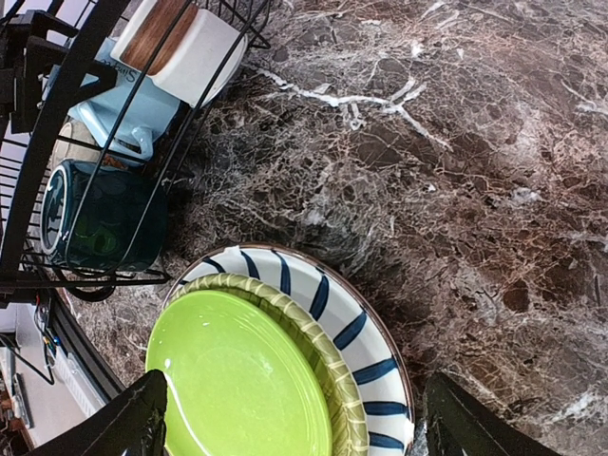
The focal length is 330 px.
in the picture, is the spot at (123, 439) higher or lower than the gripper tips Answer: Lower.
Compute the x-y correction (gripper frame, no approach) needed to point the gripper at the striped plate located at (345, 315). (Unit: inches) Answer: Right 1.0 inches and down 1.0 inches.
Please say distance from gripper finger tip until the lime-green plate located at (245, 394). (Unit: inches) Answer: 3.9 inches.
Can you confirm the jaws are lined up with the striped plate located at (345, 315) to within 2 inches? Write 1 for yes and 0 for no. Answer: 1
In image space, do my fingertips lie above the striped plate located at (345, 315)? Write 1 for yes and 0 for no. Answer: 0.
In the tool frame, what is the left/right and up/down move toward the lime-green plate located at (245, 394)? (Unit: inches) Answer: Left 1.2 inches and down 3.1 inches.
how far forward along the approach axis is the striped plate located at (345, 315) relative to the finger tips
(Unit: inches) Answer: 2.7 inches.
